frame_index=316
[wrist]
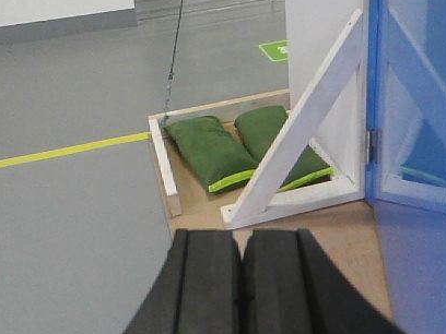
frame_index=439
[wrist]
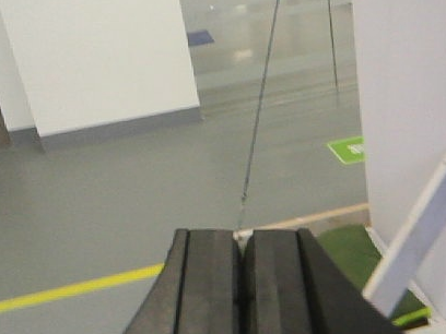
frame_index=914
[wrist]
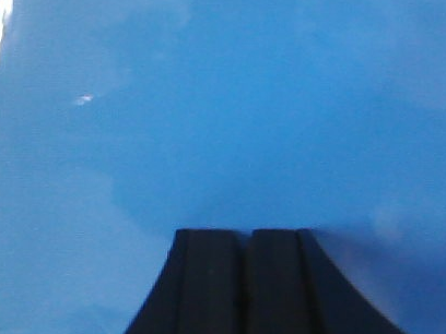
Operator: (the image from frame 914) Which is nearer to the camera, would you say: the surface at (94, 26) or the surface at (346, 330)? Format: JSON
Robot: {"value": "surface at (346, 330)"}
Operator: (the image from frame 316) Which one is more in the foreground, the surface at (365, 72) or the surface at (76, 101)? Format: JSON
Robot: {"value": "surface at (365, 72)"}
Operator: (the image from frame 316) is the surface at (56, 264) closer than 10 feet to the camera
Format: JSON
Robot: {"value": true}
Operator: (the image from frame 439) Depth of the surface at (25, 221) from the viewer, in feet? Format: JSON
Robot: {"value_ft": 8.5}
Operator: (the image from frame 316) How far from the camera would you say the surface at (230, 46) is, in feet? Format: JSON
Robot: {"value_ft": 9.5}
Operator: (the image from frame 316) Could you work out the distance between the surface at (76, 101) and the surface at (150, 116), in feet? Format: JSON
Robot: {"value_ft": 1.8}
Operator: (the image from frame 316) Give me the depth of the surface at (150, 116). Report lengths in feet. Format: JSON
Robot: {"value_ft": 6.7}
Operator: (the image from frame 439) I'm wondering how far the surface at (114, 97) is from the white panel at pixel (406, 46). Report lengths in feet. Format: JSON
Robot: {"value_ft": 7.3}
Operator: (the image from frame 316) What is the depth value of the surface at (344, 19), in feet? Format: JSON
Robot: {"value_ft": 4.6}
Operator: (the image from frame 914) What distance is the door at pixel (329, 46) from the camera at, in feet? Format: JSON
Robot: {"value_ft": 0.4}
